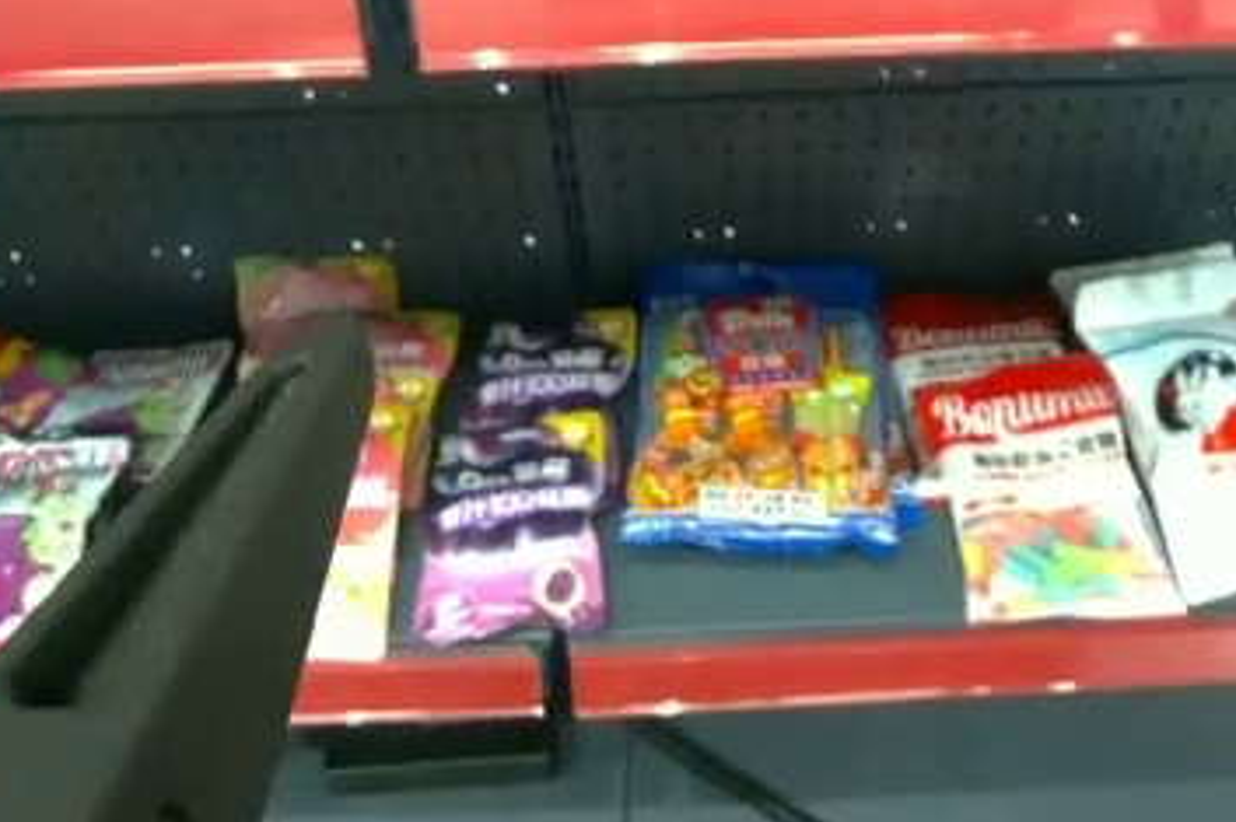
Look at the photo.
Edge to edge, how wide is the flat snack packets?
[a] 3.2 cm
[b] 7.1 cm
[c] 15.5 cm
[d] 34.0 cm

c

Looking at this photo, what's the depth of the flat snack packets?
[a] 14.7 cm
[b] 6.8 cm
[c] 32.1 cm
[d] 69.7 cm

d

